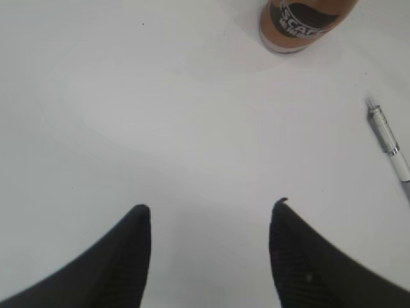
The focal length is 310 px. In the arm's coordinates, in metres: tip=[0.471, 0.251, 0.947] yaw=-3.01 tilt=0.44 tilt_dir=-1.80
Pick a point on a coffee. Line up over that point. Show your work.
Coffee: at (301, 25)
Where the gripper would land: (176, 183)
Gap right in the picture ≈ 0.092 m
Gap up in the picture ≈ 0.132 m
Picture right, in the arm's axes = (cos(yaw), sin(yaw)) = (cos(-3.01), sin(-3.01)) = (-0.991, -0.131)
Picture up, in the arm's axes = (-sin(yaw), cos(yaw)) = (0.131, -0.991)
Move = gap right · picture right + gap up · picture up = 0.092 · (-0.991, -0.131) + 0.132 · (0.131, -0.991) = (-0.074, -0.143) m
New position = tip + move = (0.471, 0.251) + (-0.074, -0.143) = (0.397, 0.108) m
Distance to move = √((-0.074)² + (-0.143)²) = 0.161 m
Lined up already (within 0.02 m)? 0.161 ≥ 0.02, so no
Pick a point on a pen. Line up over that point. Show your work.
Pen: at (387, 138)
Where the gripper would land: (176, 183)
Gap right in the picture ≈ 0.214 m
Gap up in the picture ≈ 0.047 m
Picture right, in the arm's axes = (cos(yaw), sin(yaw)) = (cos(-3.01), sin(-3.01)) = (-0.991, -0.131)
Picture up, in the arm's axes = (-sin(yaw), cos(yaw)) = (0.131, -0.991)
Move = gap right · picture right + gap up · picture up = 0.214 · (-0.991, -0.131) + 0.047 · (0.131, -0.991) = (-0.206, -0.075) m
New position = tip + move = (0.471, 0.251) + (-0.206, -0.075) = (0.265, 0.176) m
Distance to move = √((-0.206)² + (-0.075)²) = 0.219 m
Lined up already (within 0.02 m)? 0.219 ≥ 0.02, so no
